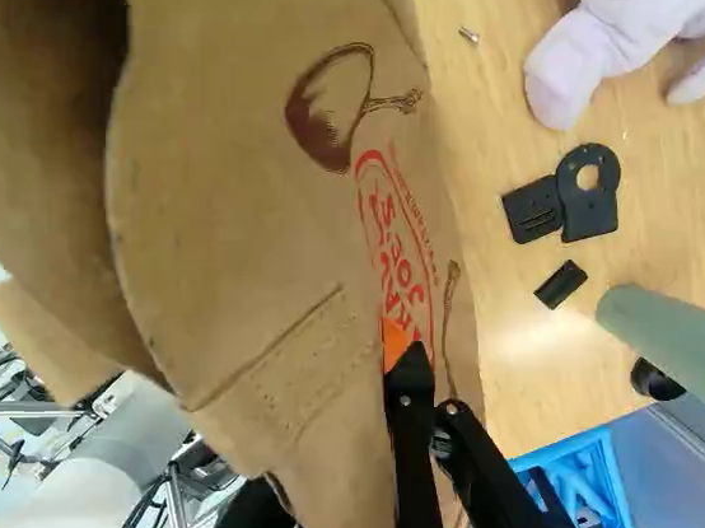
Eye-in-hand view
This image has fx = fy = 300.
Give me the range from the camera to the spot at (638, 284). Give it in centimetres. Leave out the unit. 36.2
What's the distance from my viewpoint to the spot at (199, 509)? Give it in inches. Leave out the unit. 27.6
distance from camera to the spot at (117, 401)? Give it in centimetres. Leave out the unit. 58.2
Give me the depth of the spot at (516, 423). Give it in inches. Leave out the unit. 16.2
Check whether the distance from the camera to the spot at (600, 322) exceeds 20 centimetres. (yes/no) Yes.
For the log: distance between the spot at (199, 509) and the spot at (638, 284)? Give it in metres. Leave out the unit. 0.978
